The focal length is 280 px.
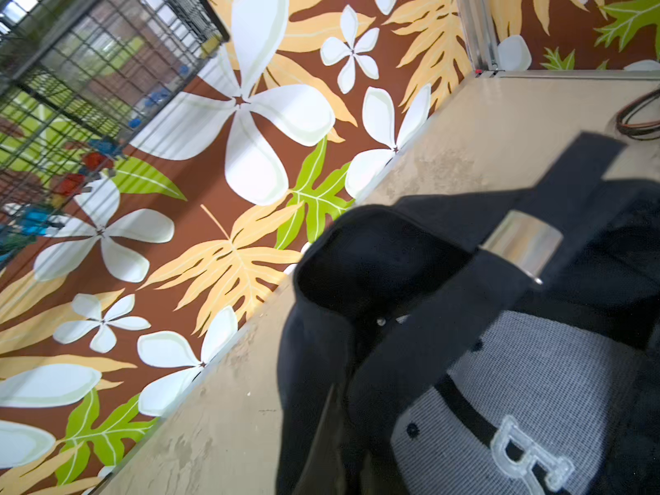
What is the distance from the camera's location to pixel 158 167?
36.4 centimetres

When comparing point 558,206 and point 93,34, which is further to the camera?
point 93,34

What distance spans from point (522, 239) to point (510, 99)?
0.417 metres

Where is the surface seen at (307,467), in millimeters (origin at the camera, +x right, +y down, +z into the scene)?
(-5, 46, 64)

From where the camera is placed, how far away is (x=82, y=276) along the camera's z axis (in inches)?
14.97

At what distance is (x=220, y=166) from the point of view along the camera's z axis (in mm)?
393

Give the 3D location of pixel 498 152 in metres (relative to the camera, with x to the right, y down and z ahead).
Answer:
(0.223, -0.118, 0.345)

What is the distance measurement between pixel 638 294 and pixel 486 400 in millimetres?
93

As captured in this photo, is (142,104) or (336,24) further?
(336,24)

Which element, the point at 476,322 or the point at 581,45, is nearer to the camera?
the point at 476,322

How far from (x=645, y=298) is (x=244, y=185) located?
41.6cm

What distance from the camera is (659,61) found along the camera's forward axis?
312 mm

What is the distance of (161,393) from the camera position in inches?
20.01

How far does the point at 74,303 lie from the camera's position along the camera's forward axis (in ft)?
1.280

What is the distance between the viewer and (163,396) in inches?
20.12

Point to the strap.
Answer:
[431,317]

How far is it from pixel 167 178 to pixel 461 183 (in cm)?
38.2

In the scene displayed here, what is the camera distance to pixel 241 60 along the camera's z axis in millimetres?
351
